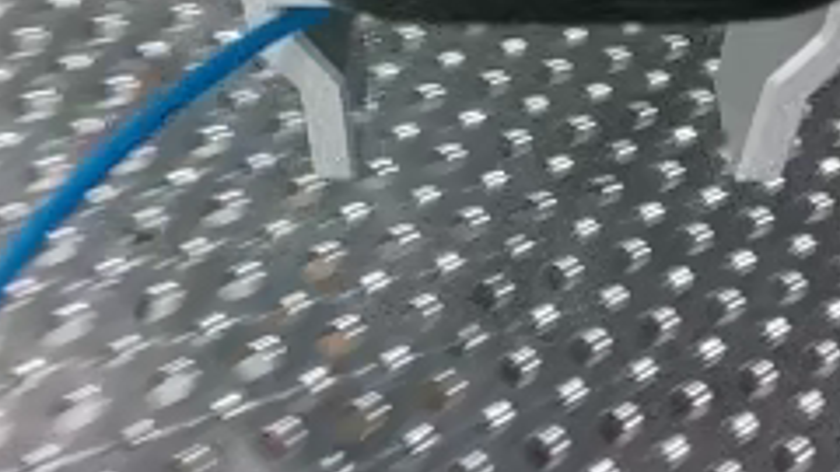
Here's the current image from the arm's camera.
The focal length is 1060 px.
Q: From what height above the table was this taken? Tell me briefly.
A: The camera is 9.9 inches above the table.
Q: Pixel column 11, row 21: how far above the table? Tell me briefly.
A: Pixel column 11, row 21 is 0.0 inches above the table.
